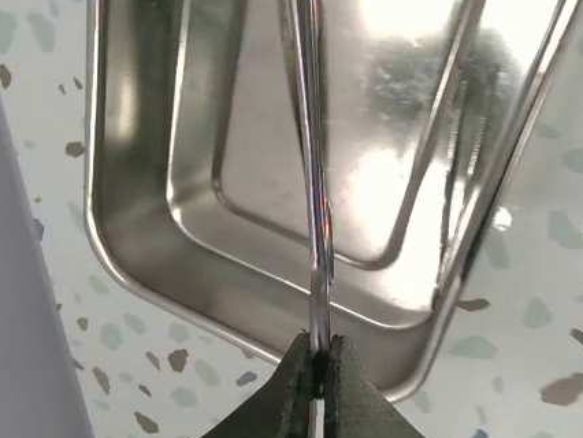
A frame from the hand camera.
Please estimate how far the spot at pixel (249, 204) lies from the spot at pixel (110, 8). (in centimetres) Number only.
9.6
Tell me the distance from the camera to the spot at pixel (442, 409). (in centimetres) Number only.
24.1
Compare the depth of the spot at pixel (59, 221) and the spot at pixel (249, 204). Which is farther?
spot at pixel (59, 221)
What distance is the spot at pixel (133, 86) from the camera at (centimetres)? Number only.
23.4
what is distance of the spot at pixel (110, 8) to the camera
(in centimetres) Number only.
20.6
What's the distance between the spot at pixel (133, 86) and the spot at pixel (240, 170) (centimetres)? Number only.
5.6
